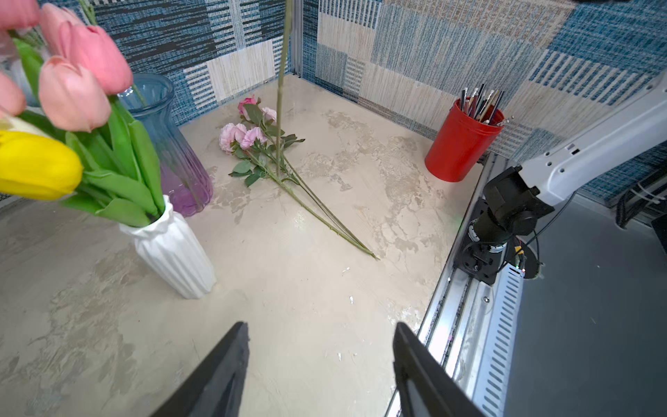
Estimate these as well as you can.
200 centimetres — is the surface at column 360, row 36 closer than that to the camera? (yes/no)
Yes.
